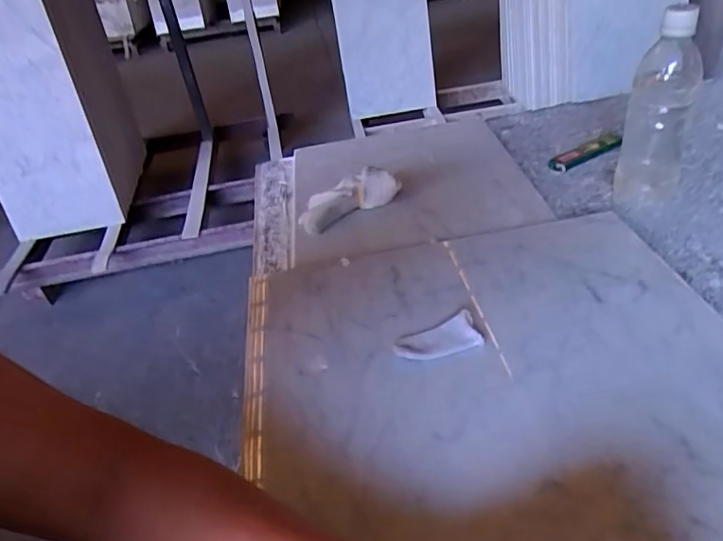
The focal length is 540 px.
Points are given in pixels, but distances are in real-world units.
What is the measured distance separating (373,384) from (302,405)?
0.194 ft

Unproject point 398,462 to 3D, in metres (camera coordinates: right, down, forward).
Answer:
(0.026, 0.133, 0.376)

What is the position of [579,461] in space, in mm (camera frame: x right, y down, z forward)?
(145, 126, 360)

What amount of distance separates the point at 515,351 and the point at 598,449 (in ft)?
0.32

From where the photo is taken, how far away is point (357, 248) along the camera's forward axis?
1.969ft

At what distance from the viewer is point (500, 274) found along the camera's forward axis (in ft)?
1.71

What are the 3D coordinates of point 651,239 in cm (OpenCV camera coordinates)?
(30.4, -3.2, 56.9)

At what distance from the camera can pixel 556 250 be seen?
55.1 centimetres

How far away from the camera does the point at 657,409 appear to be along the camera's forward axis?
1.256ft

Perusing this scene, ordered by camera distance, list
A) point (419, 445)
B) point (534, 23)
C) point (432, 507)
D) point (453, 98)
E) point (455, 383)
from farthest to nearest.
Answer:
point (453, 98) > point (534, 23) > point (455, 383) > point (419, 445) > point (432, 507)

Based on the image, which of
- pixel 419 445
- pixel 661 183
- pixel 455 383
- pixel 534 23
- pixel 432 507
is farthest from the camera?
pixel 534 23

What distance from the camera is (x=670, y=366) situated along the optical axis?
41.0cm

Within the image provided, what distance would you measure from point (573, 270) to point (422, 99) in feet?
7.18

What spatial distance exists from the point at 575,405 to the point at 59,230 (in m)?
2.07

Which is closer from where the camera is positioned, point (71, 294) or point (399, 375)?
point (399, 375)

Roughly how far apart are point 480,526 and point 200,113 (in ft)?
8.88

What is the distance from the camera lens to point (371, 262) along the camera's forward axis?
571 mm

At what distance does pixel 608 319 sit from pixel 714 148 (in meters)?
0.41

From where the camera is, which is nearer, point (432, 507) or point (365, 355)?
point (432, 507)

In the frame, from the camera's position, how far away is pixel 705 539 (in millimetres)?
313

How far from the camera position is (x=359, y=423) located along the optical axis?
1.348 feet

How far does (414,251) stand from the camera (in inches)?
22.86
